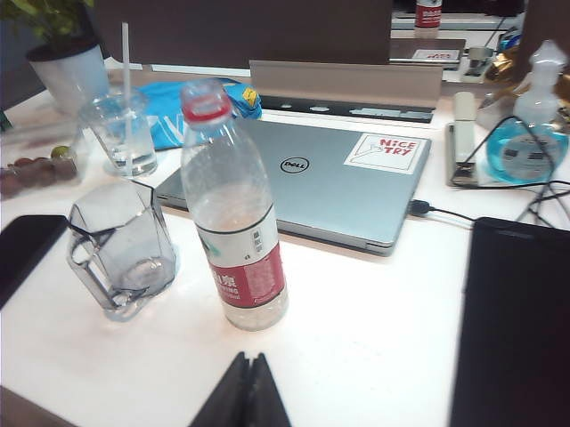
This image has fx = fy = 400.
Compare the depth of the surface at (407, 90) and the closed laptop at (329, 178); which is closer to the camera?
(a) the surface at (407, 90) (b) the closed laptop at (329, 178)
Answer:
(b) the closed laptop at (329, 178)
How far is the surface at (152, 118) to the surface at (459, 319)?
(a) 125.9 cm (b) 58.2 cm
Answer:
(b) 58.2 cm
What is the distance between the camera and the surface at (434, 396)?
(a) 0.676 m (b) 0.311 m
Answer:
(b) 0.311 m
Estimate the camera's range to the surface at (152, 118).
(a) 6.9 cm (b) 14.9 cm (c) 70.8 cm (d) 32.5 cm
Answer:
(c) 70.8 cm
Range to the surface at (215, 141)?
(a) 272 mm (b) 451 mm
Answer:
(a) 272 mm
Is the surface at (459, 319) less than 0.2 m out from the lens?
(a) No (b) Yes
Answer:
(a) No
